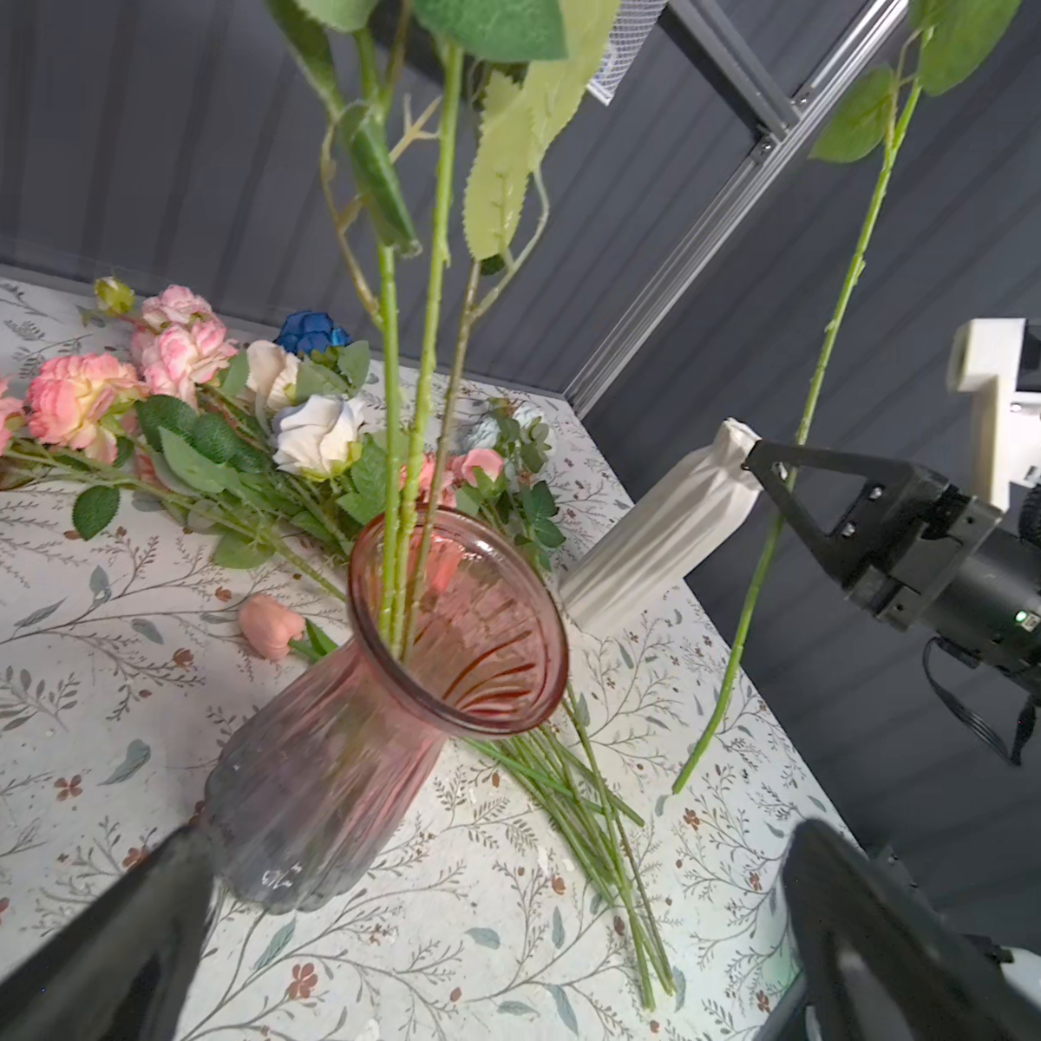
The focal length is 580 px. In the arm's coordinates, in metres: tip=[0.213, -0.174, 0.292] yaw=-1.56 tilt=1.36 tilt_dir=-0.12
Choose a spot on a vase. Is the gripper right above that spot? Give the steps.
Vase: at (327, 764)
Spot straight below the gripper: below the picture
Gap right in the picture ≈ 0.011 m
Gap up in the picture ≈ 0.087 m
Picture right, in the arm's axes = (cos(yaw), sin(yaw)) = (cos(-1.56), sin(-1.56)) = (0.011, -1.000)
Picture up, in the arm's axes = (-sin(yaw), cos(yaw)) = (1.000, 0.011)
Move = gap right × picture right + gap up × picture up = 0.011 × (0.011, -1.000) + 0.087 × (1.000, 0.011) = (0.087, -0.010) m
Target = tip + move = (0.213, -0.174) + (0.087, -0.010) = (0.300, -0.184) m
Length of the move = √(0.087² + (-0.010)²) = 0.088 m
Lined up (within 0.02 m)? 0.088 ≥ 0.02, so no
